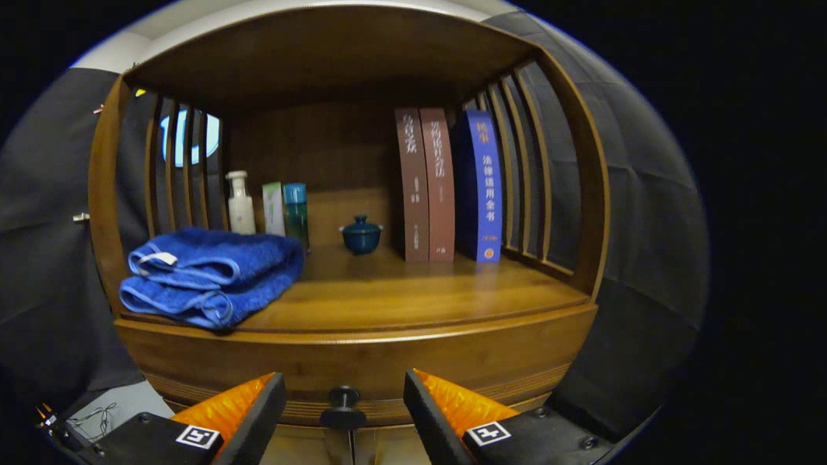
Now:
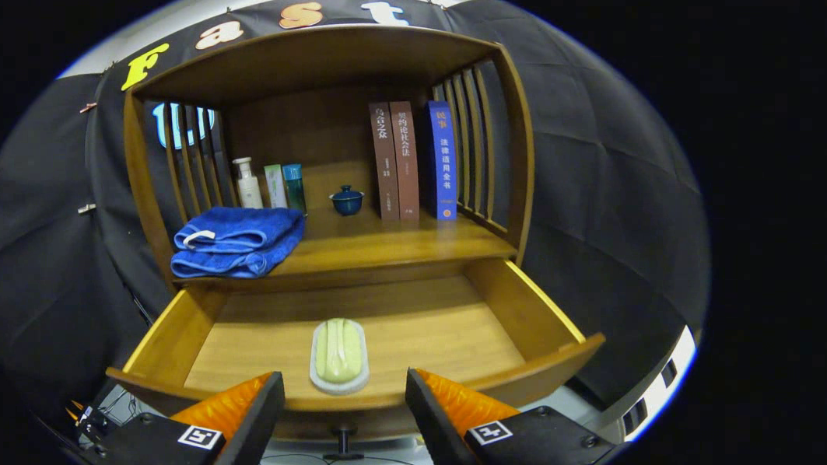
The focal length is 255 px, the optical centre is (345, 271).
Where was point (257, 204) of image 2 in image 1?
[247, 230]
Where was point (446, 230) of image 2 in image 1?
[490, 275]
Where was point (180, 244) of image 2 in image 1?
[134, 267]
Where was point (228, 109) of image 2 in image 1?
[231, 119]
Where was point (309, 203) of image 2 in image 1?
[313, 236]
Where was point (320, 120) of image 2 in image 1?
[334, 136]
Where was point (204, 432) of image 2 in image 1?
on the gripper
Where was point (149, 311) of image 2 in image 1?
hidden
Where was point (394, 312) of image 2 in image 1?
hidden
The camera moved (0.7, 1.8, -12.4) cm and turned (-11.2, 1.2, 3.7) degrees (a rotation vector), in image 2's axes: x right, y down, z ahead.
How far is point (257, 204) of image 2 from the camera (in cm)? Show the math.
Match in image 1: (247, 230)
Lens distortion: too large to triangulate
Depth ≈ 51.6 cm
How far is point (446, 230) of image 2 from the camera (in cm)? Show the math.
Match in image 1: (490, 275)
Lens distortion: too large to triangulate
Depth ≈ 40.6 cm
